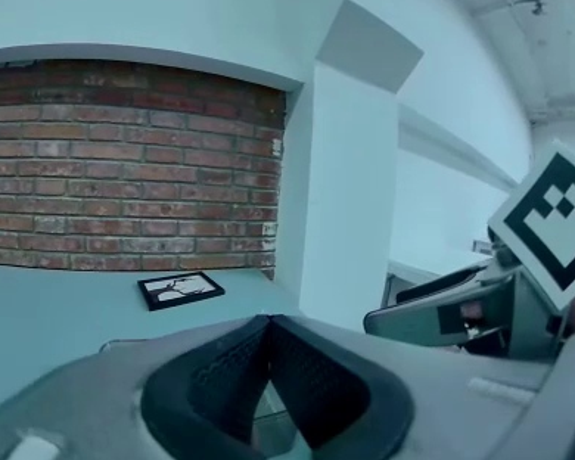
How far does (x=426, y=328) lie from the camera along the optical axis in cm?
13.2

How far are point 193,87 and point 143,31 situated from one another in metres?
0.24

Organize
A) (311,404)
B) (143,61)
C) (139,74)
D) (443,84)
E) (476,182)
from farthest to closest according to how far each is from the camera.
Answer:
(476,182) > (443,84) > (139,74) > (143,61) > (311,404)

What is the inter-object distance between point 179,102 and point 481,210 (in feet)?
8.84

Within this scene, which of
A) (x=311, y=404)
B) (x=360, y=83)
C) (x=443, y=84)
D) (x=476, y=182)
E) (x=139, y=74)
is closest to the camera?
(x=311, y=404)

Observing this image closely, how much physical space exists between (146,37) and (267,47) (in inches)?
14.35

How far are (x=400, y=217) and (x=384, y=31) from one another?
93.6 cm

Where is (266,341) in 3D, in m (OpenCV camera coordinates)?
(-0.010, 0.055, 0.105)

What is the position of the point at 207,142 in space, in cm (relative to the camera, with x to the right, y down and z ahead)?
(-26.5, -28.9, 67.3)

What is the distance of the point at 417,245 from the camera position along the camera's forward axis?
135.2cm

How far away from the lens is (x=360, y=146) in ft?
2.40

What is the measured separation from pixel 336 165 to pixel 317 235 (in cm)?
23.3

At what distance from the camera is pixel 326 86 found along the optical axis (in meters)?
0.63

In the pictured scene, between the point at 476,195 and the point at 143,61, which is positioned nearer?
the point at 143,61

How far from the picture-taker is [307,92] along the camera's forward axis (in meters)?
0.65

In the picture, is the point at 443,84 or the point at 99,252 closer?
the point at 99,252

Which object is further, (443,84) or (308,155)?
(443,84)

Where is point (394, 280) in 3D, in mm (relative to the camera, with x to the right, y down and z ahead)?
(544, 264, 1084)

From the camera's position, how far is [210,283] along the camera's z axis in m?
0.62

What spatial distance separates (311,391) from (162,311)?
0.50 m

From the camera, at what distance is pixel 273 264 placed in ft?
2.88

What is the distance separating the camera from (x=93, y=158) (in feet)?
1.70

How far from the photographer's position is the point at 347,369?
6.6 centimetres
